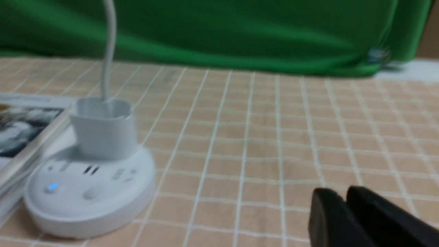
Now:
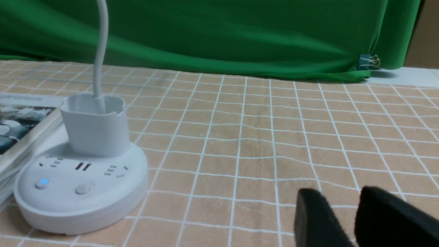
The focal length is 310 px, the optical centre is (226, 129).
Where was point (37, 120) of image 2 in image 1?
[46, 122]
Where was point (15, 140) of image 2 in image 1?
[26, 143]
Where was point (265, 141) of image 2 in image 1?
[271, 141]
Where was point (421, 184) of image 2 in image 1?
[428, 185]
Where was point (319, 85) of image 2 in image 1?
[327, 80]
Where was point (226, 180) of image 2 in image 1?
[231, 182]
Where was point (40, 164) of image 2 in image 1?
[49, 168]
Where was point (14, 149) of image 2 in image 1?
[24, 152]
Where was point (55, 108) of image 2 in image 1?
[63, 110]
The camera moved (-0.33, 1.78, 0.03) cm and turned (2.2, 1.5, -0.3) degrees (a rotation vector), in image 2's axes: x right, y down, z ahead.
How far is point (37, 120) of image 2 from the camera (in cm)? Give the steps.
In image 1: (46, 122)
Lens distortion: small
With the camera's turn undone = (46, 122) rotated by (-2.2, -1.5, 0.3) degrees = (35, 133)
Parallax in y = 133 - 120 = 13 px
Pixels from centre = 133 - 129 = 4 px
Depth = (focal length · move down - pixels from centre · move ahead) / parallax = (310 · 1.78 - 4 · 0.03) / 13 = (551.8 - 0.12) / 13 = 551.68 / 13 = 42.4 cm
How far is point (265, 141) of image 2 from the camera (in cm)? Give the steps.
In image 1: (271, 141)
Lens distortion: small
With the camera's turn undone = (271, 141) rotated by (-2.2, -1.5, 0.3) degrees = (263, 153)
Parallax in y = 153 - 141 = 12 px
Pixels from centre = 153 - 129 = 24 px
Depth = (focal length · move down - pixels from centre · move ahead) / parallax = (310 · 1.78 - 24 · 0.03) / 12 = (551.8 - 0.72) / 12 = 551.08 / 12 = 45.9 cm
